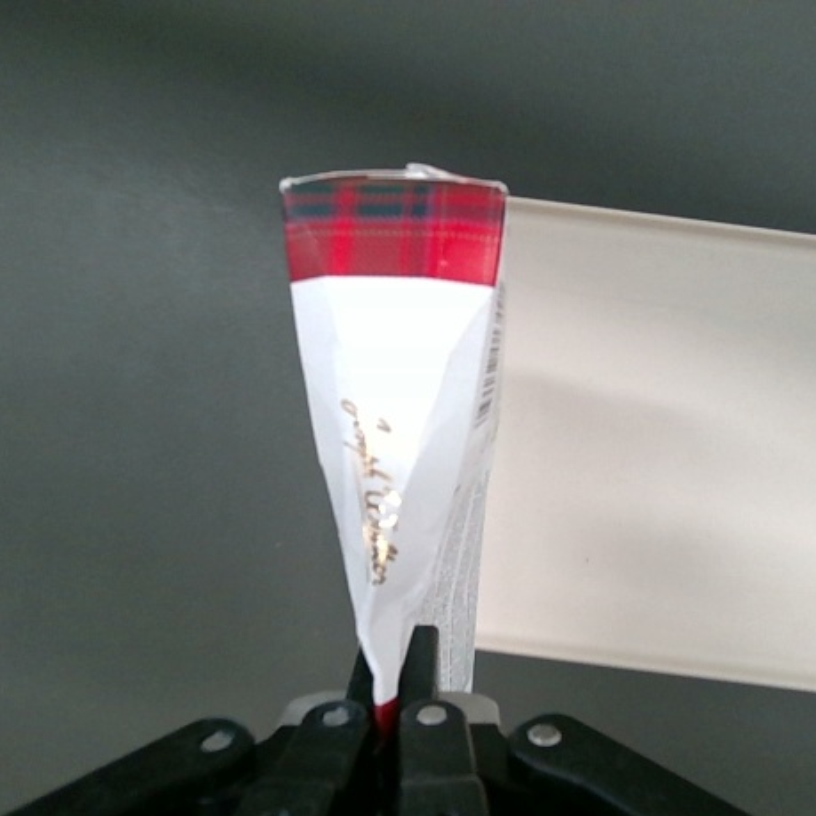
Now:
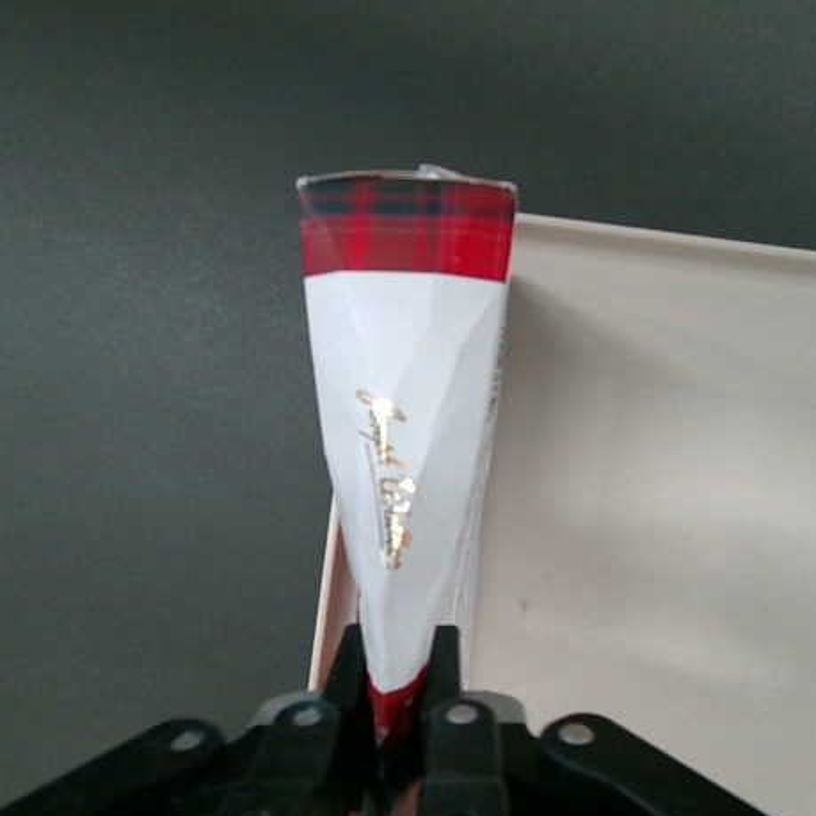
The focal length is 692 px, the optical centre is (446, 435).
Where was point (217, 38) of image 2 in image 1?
[308, 88]
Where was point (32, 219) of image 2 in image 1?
[197, 198]
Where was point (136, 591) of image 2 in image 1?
[265, 421]
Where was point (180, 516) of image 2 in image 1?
[291, 376]
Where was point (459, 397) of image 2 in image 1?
moved
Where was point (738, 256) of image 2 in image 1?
[614, 218]
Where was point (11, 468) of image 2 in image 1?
[188, 350]
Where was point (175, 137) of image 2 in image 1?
[283, 148]
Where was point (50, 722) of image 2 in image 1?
[215, 501]
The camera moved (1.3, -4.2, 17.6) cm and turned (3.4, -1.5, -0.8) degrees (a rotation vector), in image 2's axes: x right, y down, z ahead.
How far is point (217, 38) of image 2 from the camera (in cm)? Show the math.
Match in image 1: (308, 88)
Lens distortion: small
Without the rotation = (308, 88) rotated by (-3.4, 1.5, 0.8) degrees = (335, 138)
Parallax in x = 335 - 217 = 118 px
Pixels from centre = 335 - 446 = -111 px
Depth = (focal length * move right - pixels from centre * move ahead) / parallax = (692 * 1.3 - (-111) * 17.6) / 118 = (899.6 - (-1953.6)) / 118 = 2853.2 / 118 = 24.2 cm
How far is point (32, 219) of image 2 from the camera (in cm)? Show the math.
Match in image 1: (197, 198)
Lens distortion: small
Without the rotation = (197, 198) rotated by (-3.4, 1.5, 0.8) degrees = (225, 242)
Parallax in x = 225 - 32 = 193 px
Pixels from centre = 225 - 446 = -221 px
Depth = (focal length * move right - pixels from centre * move ahead) / parallax = (692 * 1.3 - (-221) * 17.6) / 193 = (899.6 - (-3889.6)) / 193 = 4789.2 / 193 = 24.8 cm
